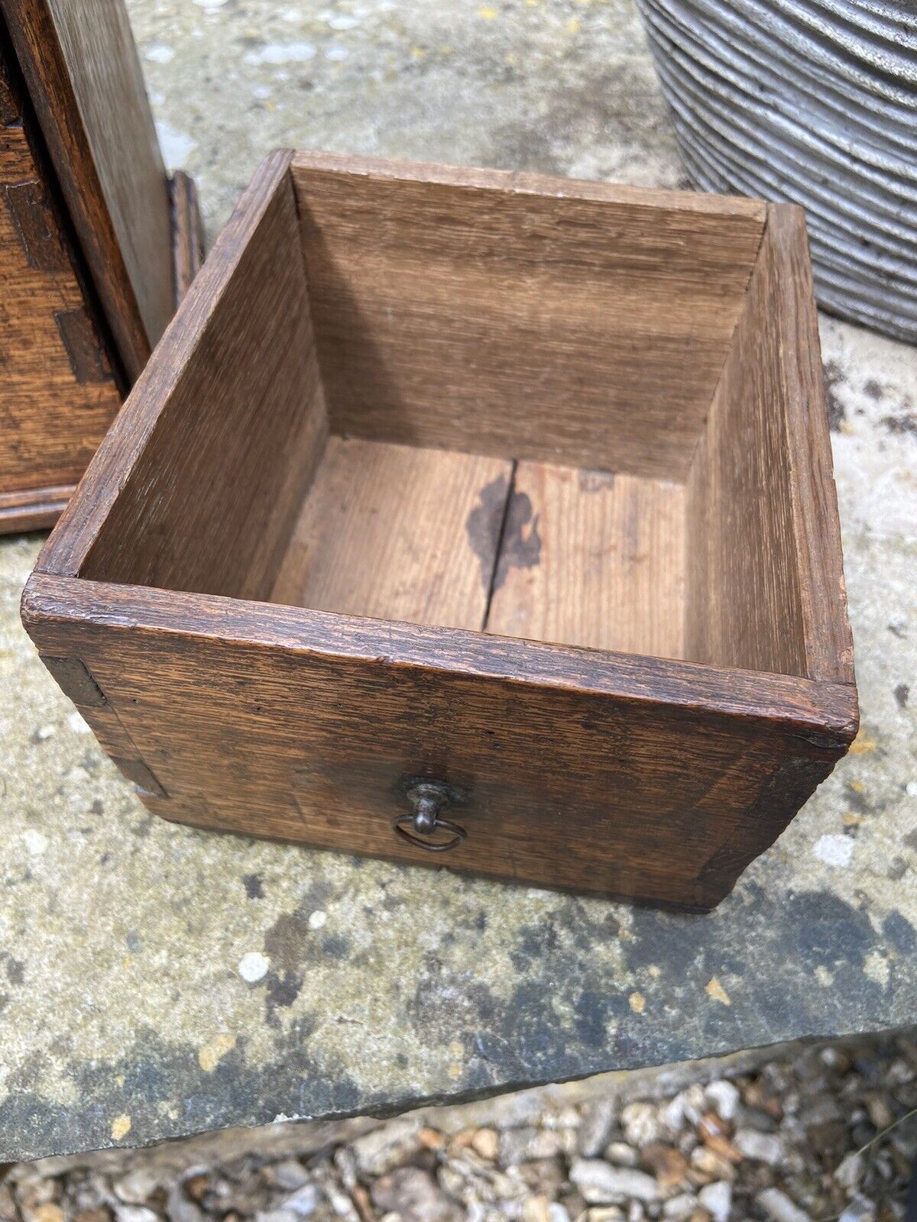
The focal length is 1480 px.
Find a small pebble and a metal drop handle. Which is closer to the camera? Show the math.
Small pebble: at (610, 1182), depth ≈ 41.9 cm
Metal drop handle: at (428, 818), depth ≈ 32.6 cm
Compare the depths: 32.6 < 41.9
Answer: metal drop handle
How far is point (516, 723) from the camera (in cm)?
30.1
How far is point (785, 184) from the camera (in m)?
0.445
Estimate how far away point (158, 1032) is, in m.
0.355
